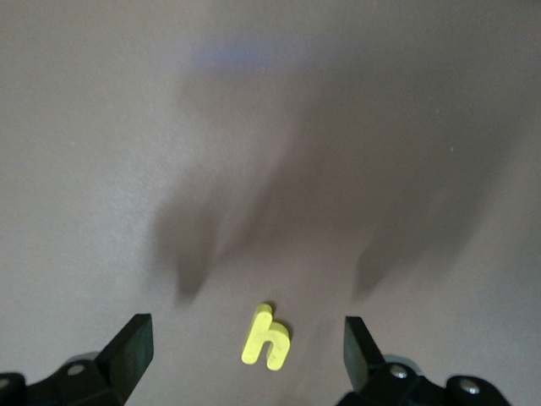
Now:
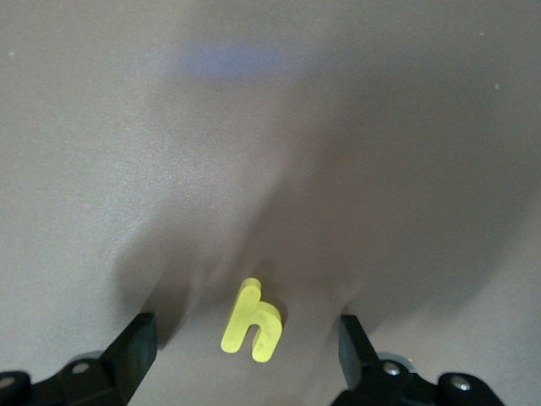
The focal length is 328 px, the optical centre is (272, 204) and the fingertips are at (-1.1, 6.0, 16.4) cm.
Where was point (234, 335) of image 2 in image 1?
[252, 350]
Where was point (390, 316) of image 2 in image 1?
[385, 318]
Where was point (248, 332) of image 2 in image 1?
[263, 347]
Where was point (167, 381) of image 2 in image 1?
[198, 387]
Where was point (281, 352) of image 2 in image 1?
[290, 360]
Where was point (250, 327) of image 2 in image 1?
[265, 343]
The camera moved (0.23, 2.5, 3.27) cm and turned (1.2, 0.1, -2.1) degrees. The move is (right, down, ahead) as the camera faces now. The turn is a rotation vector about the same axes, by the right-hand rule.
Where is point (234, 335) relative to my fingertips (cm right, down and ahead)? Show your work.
Match in image 1: (252, 350)
Lens distortion: small
Without the rotation = (252, 350) rotated by (-1.2, -0.1, 2.1) degrees = (246, 357)
Parallax in y = 357 - 335 = 22 px
Pixels from centre = 357 - 204 = 153 px
Depth = (focal length * move down - pixels from centre * move ahead) / parallax = (328 * 2.5 - 153 * 3.27) / 22 = (820 - 500.31) / 22 = 319.69 / 22 = 14.5 cm
Right of the camera = (x - centre x) * depth / focal length = (234 - 272) * 14.5 / 328 = -1.7 cm
Down from the camera = (y - centre y) * depth / focal length = (335 - 204) * 14.5 / 328 = 5.8 cm
Offset = (right, down, depth) - fingertips = (-1.7, 5.8, 14.5) - (-1.1, 6.0, 16.4) = (-0.6, -0.2, -1.9) cm
Between the fingers? yes
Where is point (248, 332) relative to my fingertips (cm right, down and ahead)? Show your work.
Match in image 1: (263, 347)
Lens distortion: small
Without the rotation = (263, 347) rotated by (-1.2, -0.1, 2.1) degrees = (257, 355)
Parallax in y = 355 - 332 = 23 px
Pixels from centre = 355 - 204 = 151 px
Depth = (focal length * move down - pixels from centre * move ahead) / parallax = (328 * 2.5 - 151 * 3.27) / 23 = (820 - 493.77) / 23 = 326.23 / 23 = 14.2 cm
Right of the camera = (x - centre x) * depth / focal length = (248 - 272) * 14.2 / 328 = -1.0 cm
Down from the camera = (y - centre y) * depth / focal length = (332 - 204) * 14.2 / 328 = 5.5 cm
Offset = (right, down, depth) - fingertips = (-1.0, 5.5, 14.2) - (-1.1, 6.0, 16.4) = (0.1, -0.5, -2.2) cm
Between the fingers? yes
